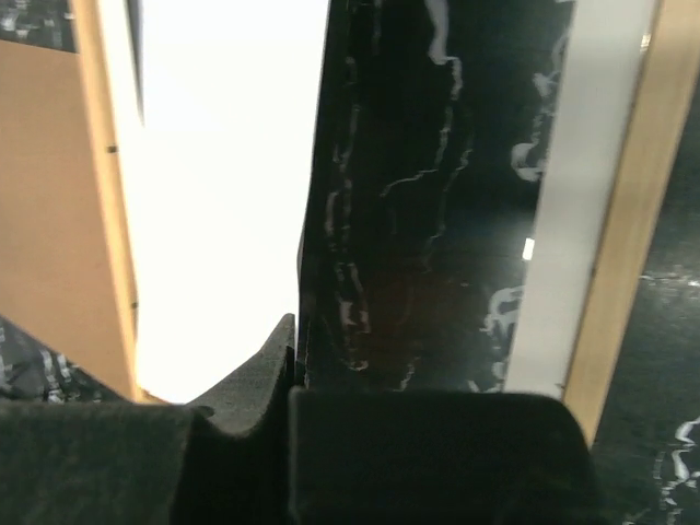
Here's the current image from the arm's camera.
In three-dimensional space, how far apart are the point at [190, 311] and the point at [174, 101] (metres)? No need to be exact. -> Estimated: 0.15 metres.
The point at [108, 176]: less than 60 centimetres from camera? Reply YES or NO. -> YES
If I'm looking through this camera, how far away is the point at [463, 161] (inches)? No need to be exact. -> It's roughly 9 inches from the lens.
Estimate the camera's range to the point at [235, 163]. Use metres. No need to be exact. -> Maybe 0.29 metres.
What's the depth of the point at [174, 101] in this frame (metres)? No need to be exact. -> Maybe 0.30 metres.
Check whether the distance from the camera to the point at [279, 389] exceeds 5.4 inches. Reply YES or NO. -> NO
